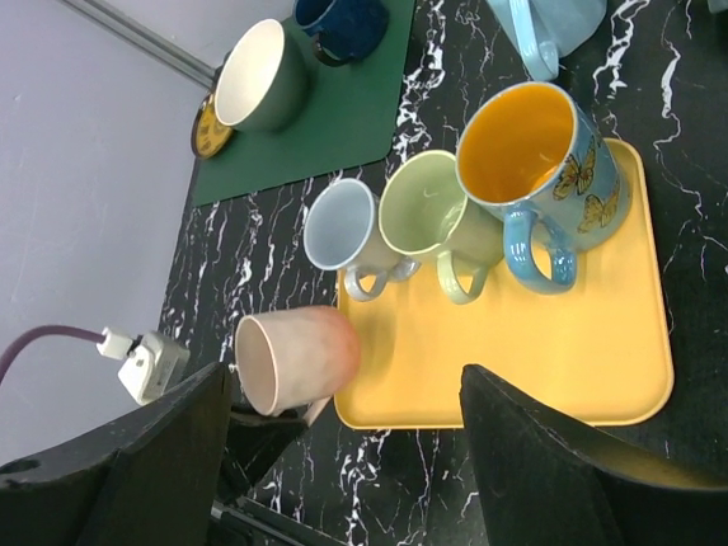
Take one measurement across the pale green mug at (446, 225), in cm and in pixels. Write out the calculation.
Real size ≈ 11.6 cm
Endpoints: (394, 173), (490, 269)
Apparent size = √((490 − 394)² + (269 − 173)²) = 136 px
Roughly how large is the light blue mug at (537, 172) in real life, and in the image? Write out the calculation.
Real size ≈ 13.1 cm
Endpoints: (494, 97), (583, 251)
Apparent size = √((583 − 494)² + (251 − 97)²) = 178 px
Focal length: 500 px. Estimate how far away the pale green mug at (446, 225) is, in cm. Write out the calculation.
Depth = focal length × real size / apparent size = 500 × 11.6 / 136 = 42.6 cm
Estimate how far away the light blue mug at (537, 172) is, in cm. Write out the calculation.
Depth = focal length × real size / apparent size = 500 × 13.1 / 178 = 36.8 cm
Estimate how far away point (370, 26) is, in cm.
59.5
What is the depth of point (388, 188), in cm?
42.4
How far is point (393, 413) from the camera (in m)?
0.477
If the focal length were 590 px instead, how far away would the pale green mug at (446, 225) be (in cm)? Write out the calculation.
Depth = focal length × real size / apparent size = 590 × 11.6 / 136 = 50.3 cm
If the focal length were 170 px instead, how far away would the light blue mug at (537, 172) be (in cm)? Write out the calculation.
Depth = focal length × real size / apparent size = 170 × 13.1 / 178 = 12.5 cm
